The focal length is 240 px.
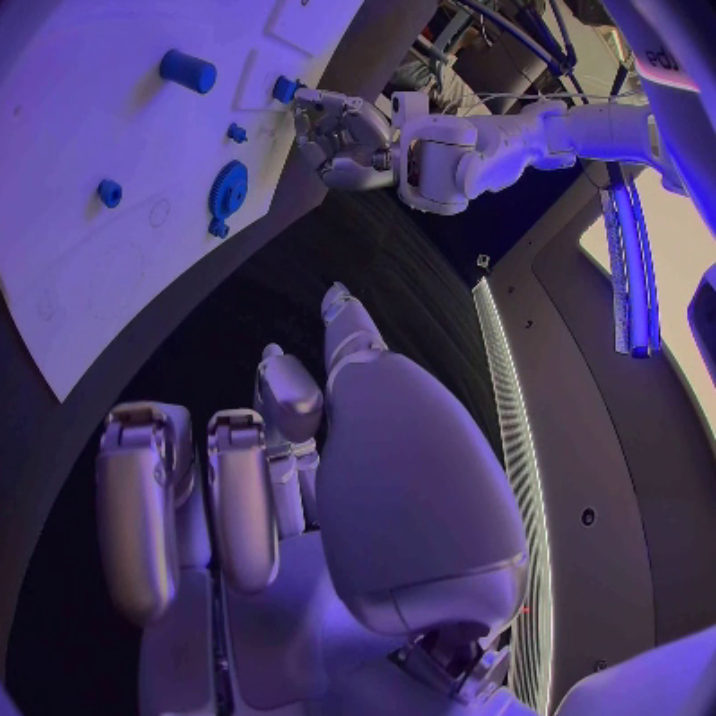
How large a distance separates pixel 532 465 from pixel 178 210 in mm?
1764

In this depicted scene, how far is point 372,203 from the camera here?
191.2 cm

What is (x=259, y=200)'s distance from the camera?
0.348 meters

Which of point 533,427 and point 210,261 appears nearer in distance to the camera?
point 210,261

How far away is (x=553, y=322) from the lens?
1.563 m

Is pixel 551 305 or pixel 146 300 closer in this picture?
pixel 146 300

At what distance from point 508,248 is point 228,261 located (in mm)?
3026

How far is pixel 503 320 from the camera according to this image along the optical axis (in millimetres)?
2106

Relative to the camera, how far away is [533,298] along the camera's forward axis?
6.060 feet

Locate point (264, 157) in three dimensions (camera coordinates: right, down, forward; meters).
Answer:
(-0.125, -0.228, 0.282)

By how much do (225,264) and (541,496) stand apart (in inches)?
65.57

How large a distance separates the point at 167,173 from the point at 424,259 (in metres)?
2.118

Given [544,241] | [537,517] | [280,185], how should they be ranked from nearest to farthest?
[280,185], [537,517], [544,241]

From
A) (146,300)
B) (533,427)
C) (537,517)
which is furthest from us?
(533,427)

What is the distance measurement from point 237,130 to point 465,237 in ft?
9.521

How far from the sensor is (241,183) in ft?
0.788

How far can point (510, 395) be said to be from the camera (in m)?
1.649

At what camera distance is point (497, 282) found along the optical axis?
7.937ft

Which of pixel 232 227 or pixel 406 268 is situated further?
pixel 406 268

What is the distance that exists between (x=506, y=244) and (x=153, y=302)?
3151 mm

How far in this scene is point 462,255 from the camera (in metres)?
2.670

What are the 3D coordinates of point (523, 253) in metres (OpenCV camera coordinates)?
(1.783, -0.932, 2.215)

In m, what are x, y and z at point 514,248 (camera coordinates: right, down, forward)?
(1.800, -1.042, 2.396)
